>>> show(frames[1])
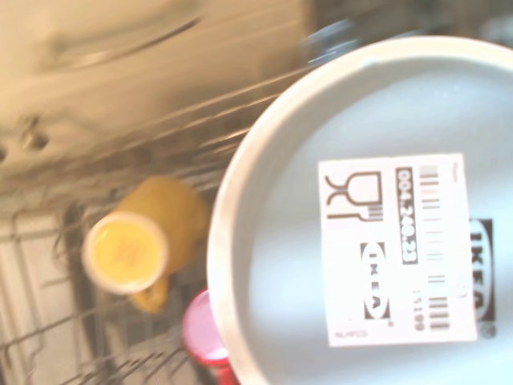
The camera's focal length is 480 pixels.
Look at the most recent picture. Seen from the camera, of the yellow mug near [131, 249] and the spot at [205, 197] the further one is the spot at [205, 197].
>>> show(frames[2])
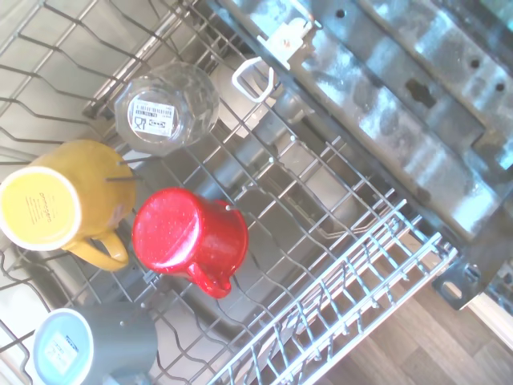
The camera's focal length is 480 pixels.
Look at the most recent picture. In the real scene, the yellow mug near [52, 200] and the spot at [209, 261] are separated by 6 inches, point to point.
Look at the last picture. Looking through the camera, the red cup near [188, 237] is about 17 inches away.
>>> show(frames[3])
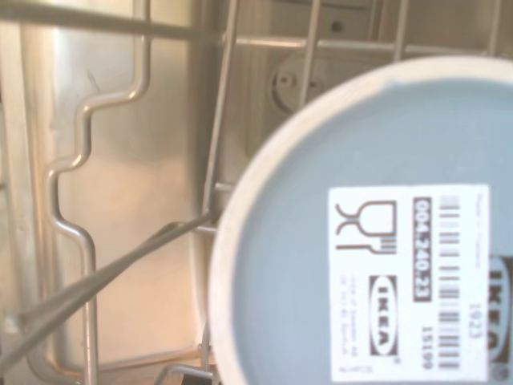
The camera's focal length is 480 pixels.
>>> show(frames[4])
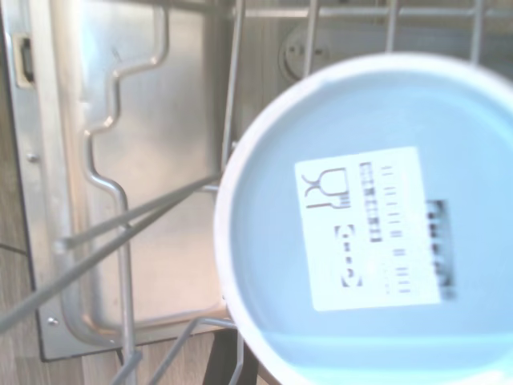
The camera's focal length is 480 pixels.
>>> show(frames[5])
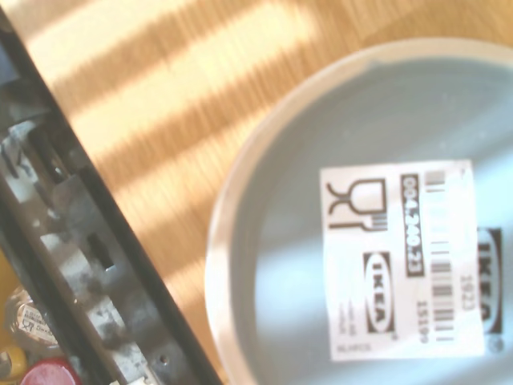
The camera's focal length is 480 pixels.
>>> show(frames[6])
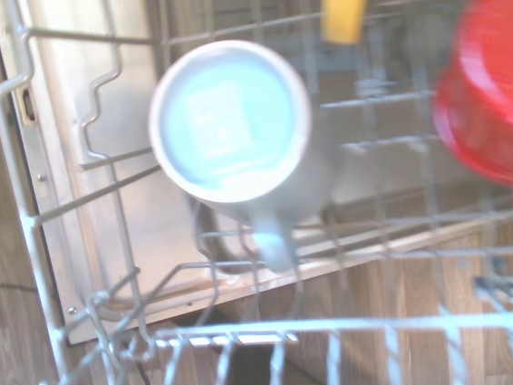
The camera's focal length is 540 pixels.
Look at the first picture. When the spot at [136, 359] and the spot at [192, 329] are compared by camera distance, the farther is the spot at [136, 359].
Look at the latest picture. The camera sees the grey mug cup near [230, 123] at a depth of 10 inches.
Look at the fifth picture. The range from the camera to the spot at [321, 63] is 7 inches.
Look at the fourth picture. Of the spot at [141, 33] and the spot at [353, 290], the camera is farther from the spot at [141, 33].
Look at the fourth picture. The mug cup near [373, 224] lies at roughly 4 inches from the camera.
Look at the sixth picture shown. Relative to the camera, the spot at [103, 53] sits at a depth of 18 inches.
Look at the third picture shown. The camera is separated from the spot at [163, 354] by 13 inches.
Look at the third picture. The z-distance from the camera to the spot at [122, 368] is 13 inches.
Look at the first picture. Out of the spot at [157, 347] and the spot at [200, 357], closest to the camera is the spot at [200, 357].
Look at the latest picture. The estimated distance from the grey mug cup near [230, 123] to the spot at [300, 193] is 2 inches.
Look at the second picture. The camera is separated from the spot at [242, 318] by 21 inches.
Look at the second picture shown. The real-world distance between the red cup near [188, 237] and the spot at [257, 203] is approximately 5 inches.
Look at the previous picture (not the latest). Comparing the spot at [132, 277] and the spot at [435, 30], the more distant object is the spot at [132, 277].
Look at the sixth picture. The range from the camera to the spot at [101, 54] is 18 inches.
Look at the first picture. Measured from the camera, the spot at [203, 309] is 18 inches away.
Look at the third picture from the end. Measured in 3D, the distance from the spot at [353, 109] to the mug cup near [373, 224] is 1 inch.
